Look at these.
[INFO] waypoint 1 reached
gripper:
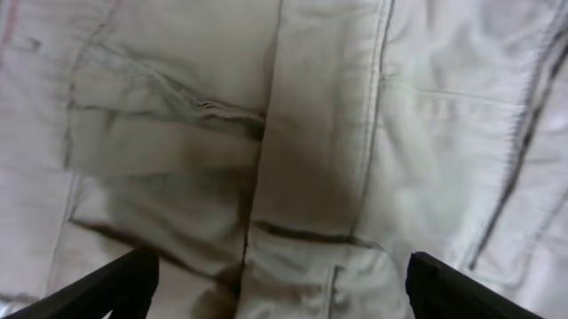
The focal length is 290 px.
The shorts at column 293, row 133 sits 5.2 centimetres from the gripper's fingertips.
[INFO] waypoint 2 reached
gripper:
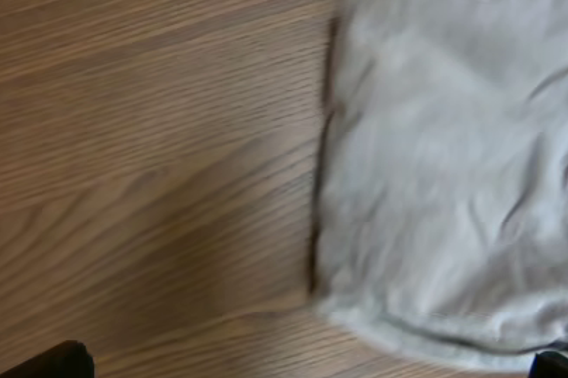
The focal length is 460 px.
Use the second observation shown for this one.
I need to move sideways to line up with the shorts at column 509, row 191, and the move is 15.7 centimetres to the right.
